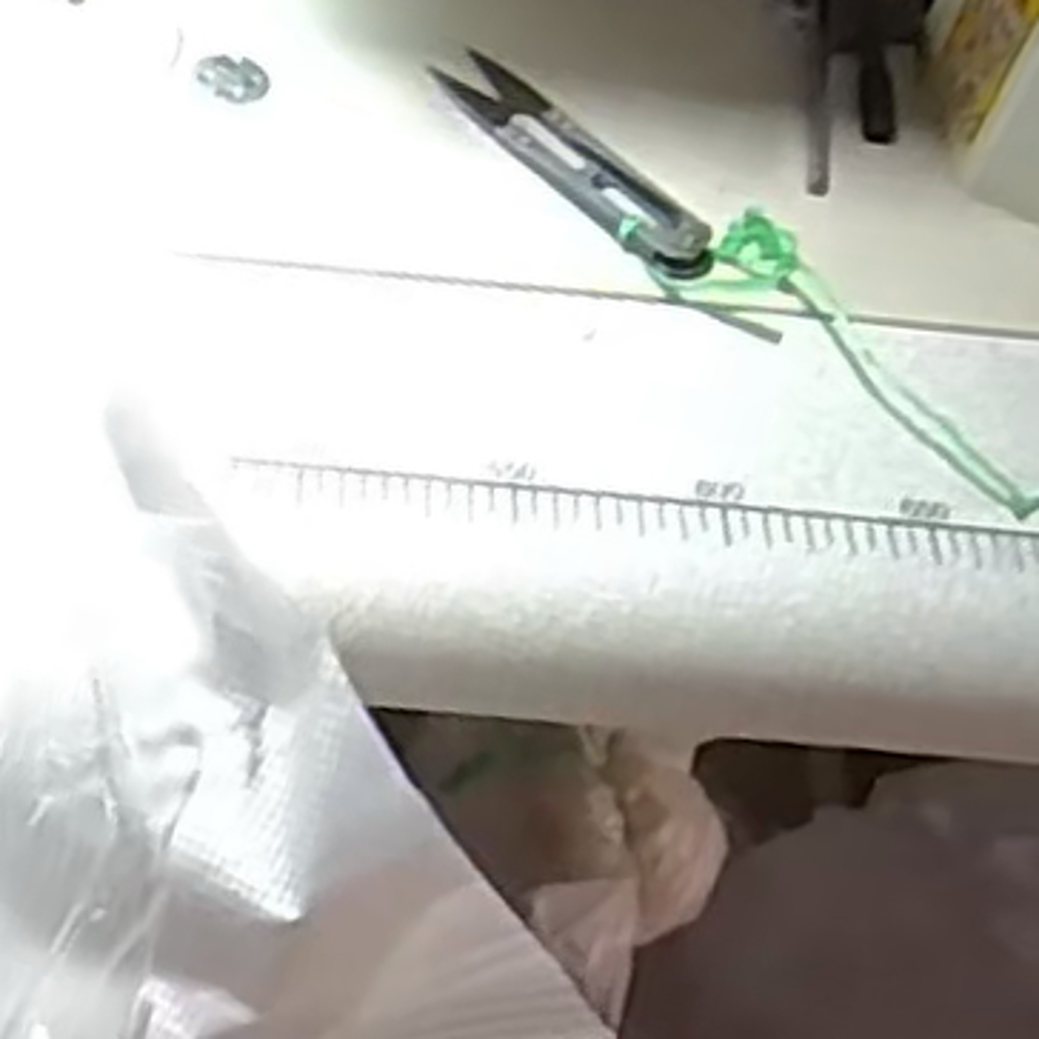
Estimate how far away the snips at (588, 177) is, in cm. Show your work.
Edges: (433, 66), (699, 277)
Real size ≈ 9.3 cm
Size in pixels = sqrt((699 - 433)^2 + (277 - 66)^2) = 340 px
Focal length ≈ 1690 px
Distance = focal length * real size / size in pixels = 1690 * 9.3 / 340 = 46.2 cm
